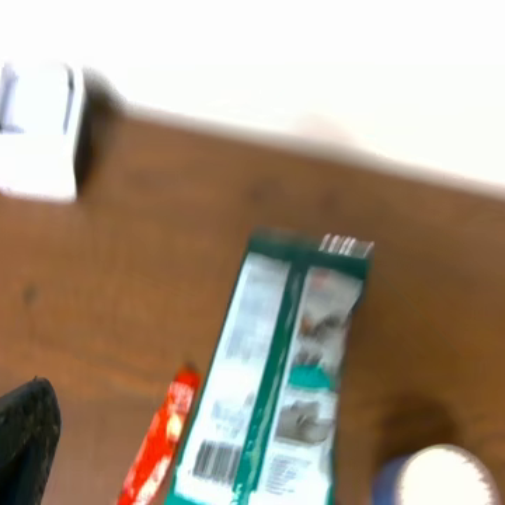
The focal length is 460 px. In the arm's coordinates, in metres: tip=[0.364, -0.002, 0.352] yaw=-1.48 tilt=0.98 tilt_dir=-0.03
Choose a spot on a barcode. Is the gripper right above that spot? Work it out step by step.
Barcode: at (215, 469)
Going straight down, the gripper lands at: (210, 499)
Error right in the picture ≈ 0.001 m
Error up in the picture ≈ 0.021 m
Picture right, in the arm's axes = (cos(yaw), sin(yaw)) = (cos(-1.48), sin(-1.48)) = (0.091, -0.996)
Picture up, in the arm's axes = (-sin(yaw), cos(yaw)) = (0.996, 0.091)
Move = error right × picture right + error up × picture up = 0.001 × (0.091, -0.996) + 0.021 × (0.996, 0.091) = (0.021, 0.001) m
Goal = tip + move = (0.364, -0.002) + (0.021, 0.001) = (0.385, -0.001) m
Length of the move = √(0.021² + 0.001²) = 0.021 m
Lined up (within 0.02 m)? 0.021 ≥ 0.02, so no
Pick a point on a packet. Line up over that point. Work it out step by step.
Packet: at (258, 450)
Going straight down, the gripper lands at: (210, 499)
Error right in the picture ≈ 0.037 m
Error up in the picture ≈ 0.036 m
Picture right, in the arm's axes = (cos(yaw), sin(yaw)) = (cos(-1.48), sin(-1.48)) = (0.091, -0.996)
Picture up, in the arm's axes = (-sin(yaw), cos(yaw)) = (0.996, 0.091)
Move = error right × picture right + error up × picture up = 0.037 × (0.091, -0.996) + 0.036 × (0.996, 0.091) = (0.039, -0.034) m
Goal = tip + move = (0.364, -0.002) + (0.039, -0.034) = (0.403, -0.036) m
Length of the move = √(0.039² + (-0.034)²) = 0.052 m
Lined up already (within 0.02 m)? 0.052 ≥ 0.02, so no
